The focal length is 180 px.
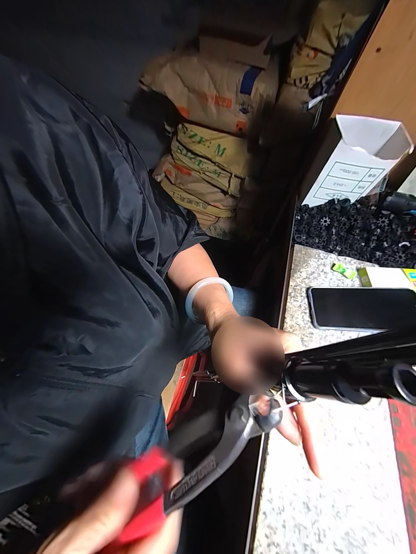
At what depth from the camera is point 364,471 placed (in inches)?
8.83

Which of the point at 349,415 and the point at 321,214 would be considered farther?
the point at 321,214

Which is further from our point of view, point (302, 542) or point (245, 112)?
point (245, 112)

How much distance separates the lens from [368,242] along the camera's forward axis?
0.394m

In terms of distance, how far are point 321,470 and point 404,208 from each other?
1.565 feet

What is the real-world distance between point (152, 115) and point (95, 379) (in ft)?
4.559

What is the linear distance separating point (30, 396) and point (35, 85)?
245 millimetres

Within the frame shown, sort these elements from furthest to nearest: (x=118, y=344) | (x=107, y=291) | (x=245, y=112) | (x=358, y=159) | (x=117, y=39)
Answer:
(x=117, y=39)
(x=245, y=112)
(x=358, y=159)
(x=118, y=344)
(x=107, y=291)

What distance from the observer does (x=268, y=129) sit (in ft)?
2.445

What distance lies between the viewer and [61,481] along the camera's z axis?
21.8cm

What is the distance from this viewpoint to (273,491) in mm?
214

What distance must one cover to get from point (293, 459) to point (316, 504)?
0.138 feet

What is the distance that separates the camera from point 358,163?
0.347m

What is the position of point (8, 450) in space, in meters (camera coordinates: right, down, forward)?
(-0.172, 0.150, 0.158)

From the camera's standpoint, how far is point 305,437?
0.121 meters

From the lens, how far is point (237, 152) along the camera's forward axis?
87.8 centimetres

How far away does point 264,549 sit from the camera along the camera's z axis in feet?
0.633

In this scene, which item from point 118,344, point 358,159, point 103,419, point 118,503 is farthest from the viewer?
point 358,159

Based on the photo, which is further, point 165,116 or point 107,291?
point 165,116

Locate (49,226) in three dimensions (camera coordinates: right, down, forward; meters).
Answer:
(-0.126, -0.040, 0.146)

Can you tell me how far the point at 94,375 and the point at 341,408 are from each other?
0.321m

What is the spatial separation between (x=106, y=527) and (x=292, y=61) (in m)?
1.160

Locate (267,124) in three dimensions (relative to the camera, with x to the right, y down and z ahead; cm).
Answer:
(23.9, -61.1, 73.6)
